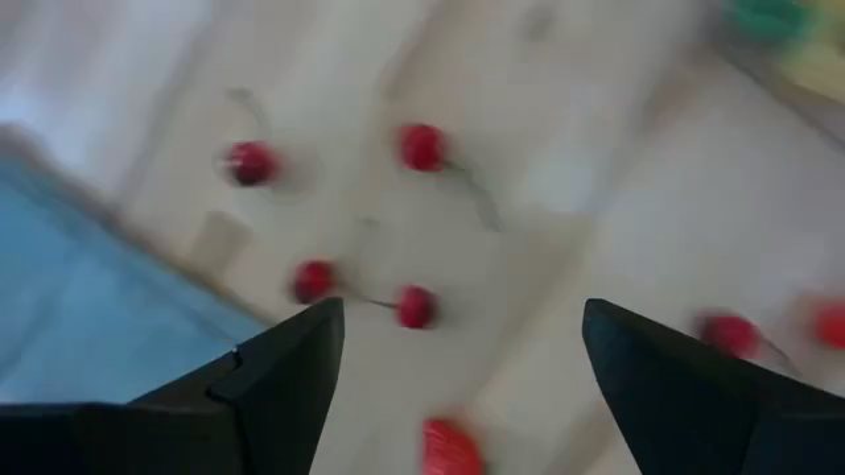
camera frame is x right, y up, z backward. where is the small red cherry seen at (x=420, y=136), in cm? -0.3, 4.8, -19.4
Please report the offset of the small red berry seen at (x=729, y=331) from the fingertips as a signed x, y, z triple in cm along the camera axes x right, y up, z backward. 12.7, -2.2, -8.2
